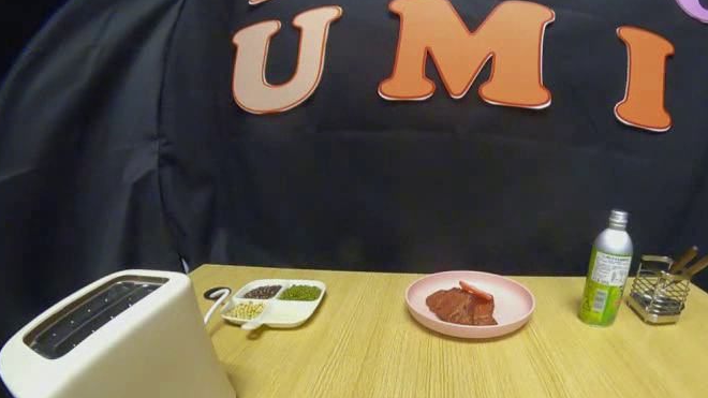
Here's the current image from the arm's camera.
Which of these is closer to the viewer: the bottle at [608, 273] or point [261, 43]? The bottle at [608, 273]
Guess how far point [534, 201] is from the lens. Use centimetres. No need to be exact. Around 70 centimetres
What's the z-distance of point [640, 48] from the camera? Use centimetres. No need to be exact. Around 55 centimetres
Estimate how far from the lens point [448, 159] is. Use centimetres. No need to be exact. Around 75 centimetres
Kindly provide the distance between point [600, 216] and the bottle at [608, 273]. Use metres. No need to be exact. Around 0.33 metres
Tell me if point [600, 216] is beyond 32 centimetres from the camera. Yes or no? Yes
